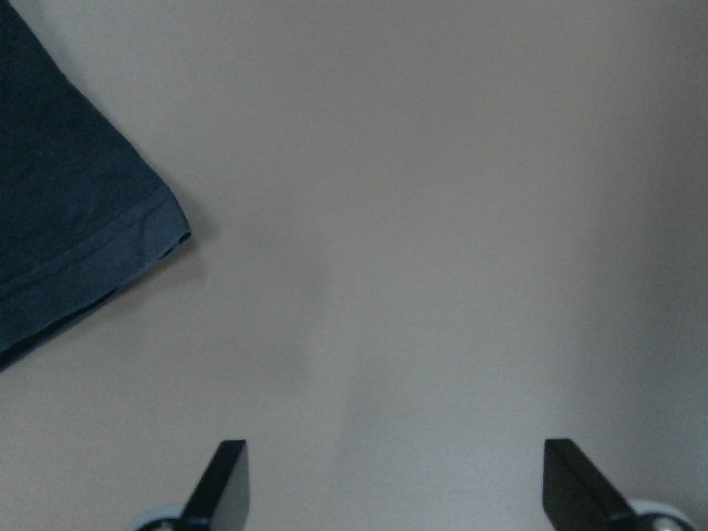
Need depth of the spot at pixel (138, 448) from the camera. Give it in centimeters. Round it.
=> 19 centimeters.
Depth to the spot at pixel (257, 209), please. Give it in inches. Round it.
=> 9 inches.
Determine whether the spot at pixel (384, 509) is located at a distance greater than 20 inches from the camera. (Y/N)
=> N.
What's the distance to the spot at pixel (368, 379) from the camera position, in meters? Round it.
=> 0.22 meters.
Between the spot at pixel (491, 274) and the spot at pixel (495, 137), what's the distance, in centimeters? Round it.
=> 8 centimeters.
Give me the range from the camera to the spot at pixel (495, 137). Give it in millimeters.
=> 273 millimeters.
